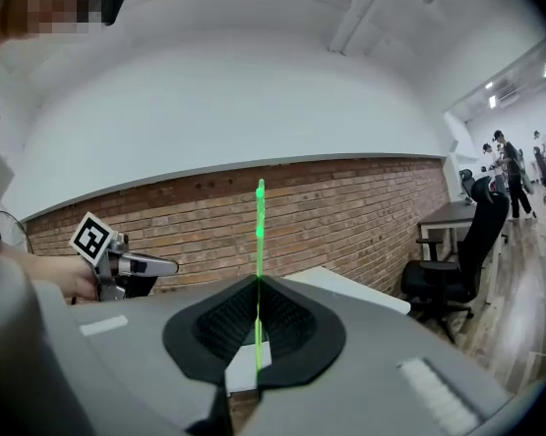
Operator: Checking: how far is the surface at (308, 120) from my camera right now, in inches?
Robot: Depth: 32.9 inches.
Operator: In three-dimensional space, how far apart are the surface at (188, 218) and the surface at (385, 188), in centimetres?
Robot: They're about 151.9 centimetres apart.
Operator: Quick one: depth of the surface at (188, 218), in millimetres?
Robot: It's 775 millimetres away.
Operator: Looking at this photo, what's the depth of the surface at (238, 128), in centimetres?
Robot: Looks like 73.0 centimetres.
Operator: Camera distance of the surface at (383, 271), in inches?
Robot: The depth is 41.7 inches.
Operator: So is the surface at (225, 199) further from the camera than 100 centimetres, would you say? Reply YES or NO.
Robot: NO
